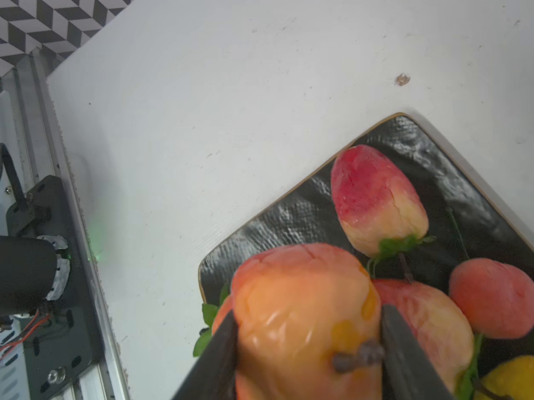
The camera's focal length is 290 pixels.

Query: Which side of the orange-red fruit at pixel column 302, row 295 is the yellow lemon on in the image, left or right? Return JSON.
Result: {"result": "right"}
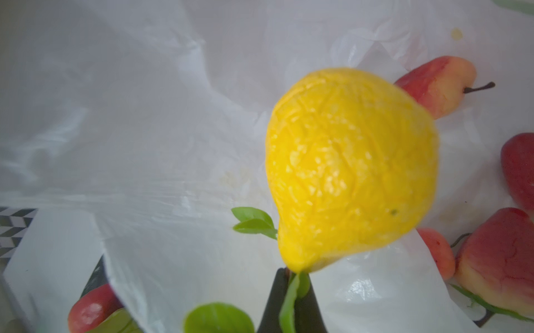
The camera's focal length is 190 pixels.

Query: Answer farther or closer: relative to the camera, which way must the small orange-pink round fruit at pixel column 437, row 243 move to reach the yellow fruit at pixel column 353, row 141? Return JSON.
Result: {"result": "closer"}
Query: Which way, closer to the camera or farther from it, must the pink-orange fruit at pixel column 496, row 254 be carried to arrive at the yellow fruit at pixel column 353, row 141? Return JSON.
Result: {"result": "closer"}
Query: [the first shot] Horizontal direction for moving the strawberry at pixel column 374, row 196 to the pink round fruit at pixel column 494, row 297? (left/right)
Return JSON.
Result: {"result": "right"}
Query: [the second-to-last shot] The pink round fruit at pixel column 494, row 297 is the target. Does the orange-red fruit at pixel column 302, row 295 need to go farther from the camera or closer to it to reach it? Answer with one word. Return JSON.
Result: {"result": "farther"}
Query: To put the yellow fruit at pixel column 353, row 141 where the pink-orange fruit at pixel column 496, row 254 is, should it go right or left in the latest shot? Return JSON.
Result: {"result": "right"}
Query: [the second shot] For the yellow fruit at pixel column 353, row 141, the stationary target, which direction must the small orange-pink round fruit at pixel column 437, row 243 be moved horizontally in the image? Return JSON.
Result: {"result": "left"}
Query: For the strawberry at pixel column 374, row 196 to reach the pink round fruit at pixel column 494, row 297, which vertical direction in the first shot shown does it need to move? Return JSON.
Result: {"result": "down"}
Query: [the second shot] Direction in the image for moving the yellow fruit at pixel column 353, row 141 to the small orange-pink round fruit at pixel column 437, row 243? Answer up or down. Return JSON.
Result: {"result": "down"}
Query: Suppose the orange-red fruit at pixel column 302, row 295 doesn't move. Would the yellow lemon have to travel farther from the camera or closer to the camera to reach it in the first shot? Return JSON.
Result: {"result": "closer"}
